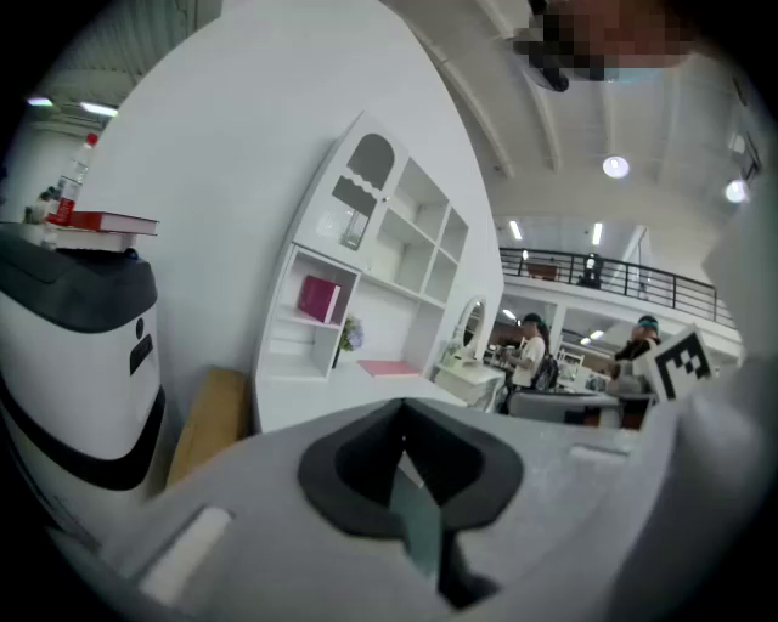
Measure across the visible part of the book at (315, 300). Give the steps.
Actual size ≈ 16.7 cm
Edges: (310, 317), (323, 280)
Apparent size = √((323 − 310)² + (317 − 280)²) = 39 px
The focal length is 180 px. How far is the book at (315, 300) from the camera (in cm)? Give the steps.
Depth = focal length × actual size ÷ apparent size = 180 × 16.7 ÷ 39 = 77.1 cm
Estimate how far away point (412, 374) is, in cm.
119.3
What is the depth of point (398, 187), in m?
1.02
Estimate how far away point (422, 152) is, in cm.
103.0
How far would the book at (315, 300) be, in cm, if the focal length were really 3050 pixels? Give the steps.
Depth = focal length × actual size ÷ apparent size = 3050 × 16.7 ÷ 39 = 1306.0 cm
